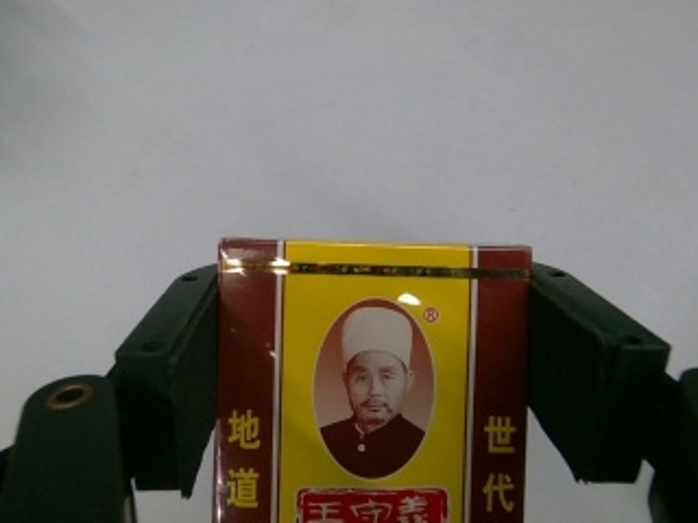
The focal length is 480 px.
1. depth from camera for the surface at x=694, y=83
a) 2.634 m
b) 1.201 m
c) 0.548 m
d) 0.250 m
d
2. The carton at x=374, y=382 is how far from the camera?
a) 0.076 m
b) 0.050 m
a
3. Which is nearer to the camera, would you say: the surface at x=97, y=341 or the surface at x=140, y=378?
a) the surface at x=97, y=341
b) the surface at x=140, y=378
b
4. camera to the surface at x=402, y=301 distance pls
a) 0.165 m
b) 0.077 m
b
5. Give me the direct distance from the surface at x=5, y=171 to the carton at x=374, y=382.
a) 0.431 m
b) 0.860 m
c) 0.109 m
d) 0.216 m
d
